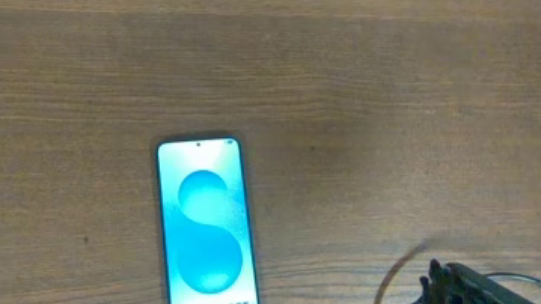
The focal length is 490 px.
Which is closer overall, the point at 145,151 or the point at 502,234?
the point at 145,151

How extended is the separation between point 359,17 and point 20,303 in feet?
1.356

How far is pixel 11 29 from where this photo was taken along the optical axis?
0.403 m

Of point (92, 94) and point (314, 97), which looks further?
point (314, 97)

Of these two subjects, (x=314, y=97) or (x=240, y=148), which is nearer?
(x=240, y=148)

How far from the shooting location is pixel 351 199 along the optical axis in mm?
475

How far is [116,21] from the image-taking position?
1.424 feet

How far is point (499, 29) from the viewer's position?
0.565 metres

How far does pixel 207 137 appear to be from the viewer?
442 millimetres

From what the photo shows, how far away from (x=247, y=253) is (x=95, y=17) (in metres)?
0.254

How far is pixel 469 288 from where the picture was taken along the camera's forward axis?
3.59 inches

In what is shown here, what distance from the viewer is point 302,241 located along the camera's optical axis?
17.84 inches

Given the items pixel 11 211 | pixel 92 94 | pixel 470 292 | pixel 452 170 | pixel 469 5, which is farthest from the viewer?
pixel 469 5

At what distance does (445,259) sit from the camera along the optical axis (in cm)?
49.4

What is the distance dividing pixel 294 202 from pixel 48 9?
0.285 m

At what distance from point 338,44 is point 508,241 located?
0.839 feet

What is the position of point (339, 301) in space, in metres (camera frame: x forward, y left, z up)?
(0.455, -0.059, -0.132)

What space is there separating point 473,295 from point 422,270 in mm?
417

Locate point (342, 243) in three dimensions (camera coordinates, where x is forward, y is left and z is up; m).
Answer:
(0.465, -0.064, -0.082)

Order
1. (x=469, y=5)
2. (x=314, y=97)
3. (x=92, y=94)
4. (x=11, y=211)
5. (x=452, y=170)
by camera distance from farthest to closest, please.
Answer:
(x=469, y=5) > (x=452, y=170) > (x=314, y=97) > (x=92, y=94) > (x=11, y=211)

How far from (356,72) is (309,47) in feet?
0.177

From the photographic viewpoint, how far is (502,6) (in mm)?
573

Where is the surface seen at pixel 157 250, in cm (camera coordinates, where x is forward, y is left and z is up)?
(41.3, 9.6, -8.3)
